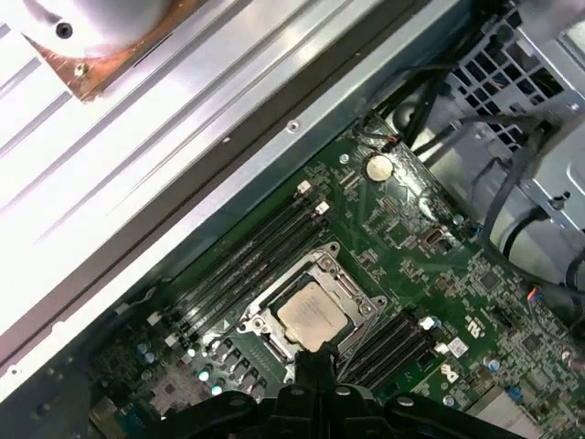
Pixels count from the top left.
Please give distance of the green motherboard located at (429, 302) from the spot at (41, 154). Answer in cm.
34.6 cm

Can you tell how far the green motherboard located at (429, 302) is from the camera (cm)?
28.3 cm

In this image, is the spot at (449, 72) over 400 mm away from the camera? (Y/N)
N

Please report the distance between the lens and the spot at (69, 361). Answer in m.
0.232 m

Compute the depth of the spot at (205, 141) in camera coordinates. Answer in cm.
31.1 cm

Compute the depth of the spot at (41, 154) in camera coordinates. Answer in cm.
30.8 cm

